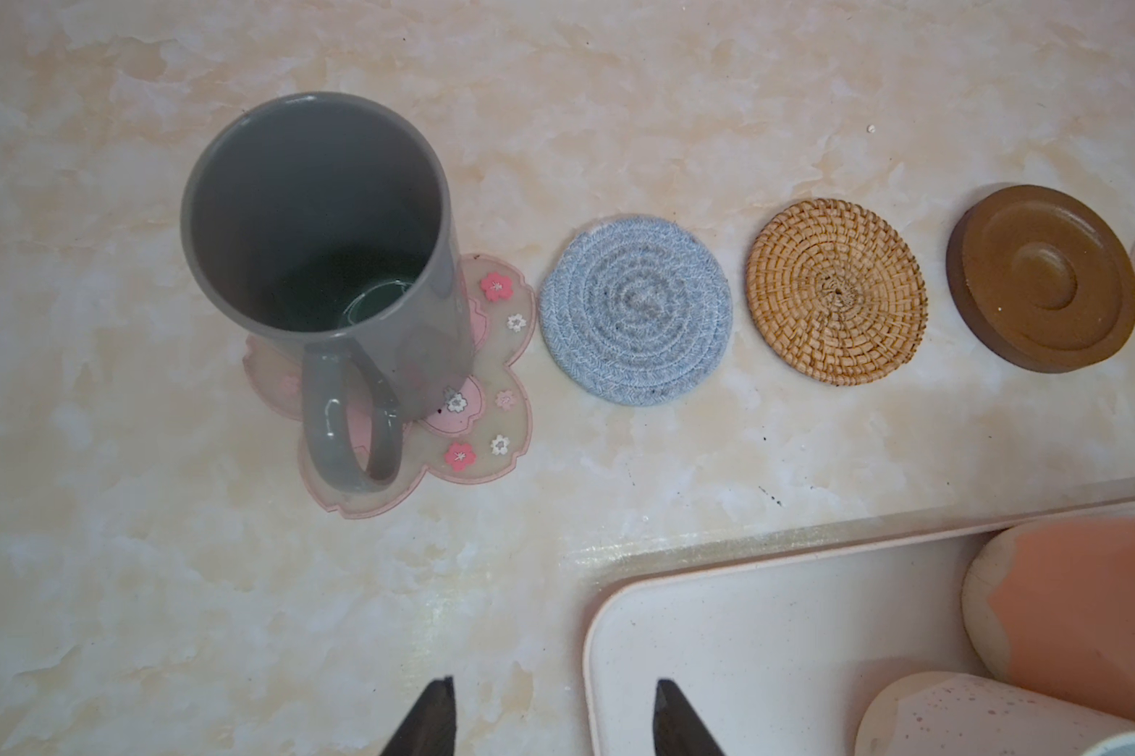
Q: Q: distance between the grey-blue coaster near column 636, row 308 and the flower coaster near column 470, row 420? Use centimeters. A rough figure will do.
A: That's roughly 11 cm.
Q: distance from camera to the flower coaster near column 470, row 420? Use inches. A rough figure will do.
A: 10 in.
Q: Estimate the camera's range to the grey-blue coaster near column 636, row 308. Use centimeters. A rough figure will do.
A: About 27 cm from the camera.
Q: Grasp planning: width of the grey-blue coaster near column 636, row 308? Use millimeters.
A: Around 105 mm, I'd say.
